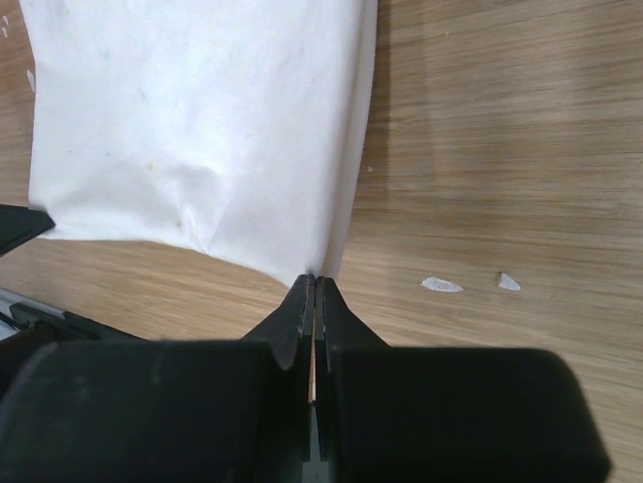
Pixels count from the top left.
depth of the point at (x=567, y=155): 13.6 cm
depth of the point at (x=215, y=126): 20.4 cm
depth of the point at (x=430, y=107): 15.6 cm
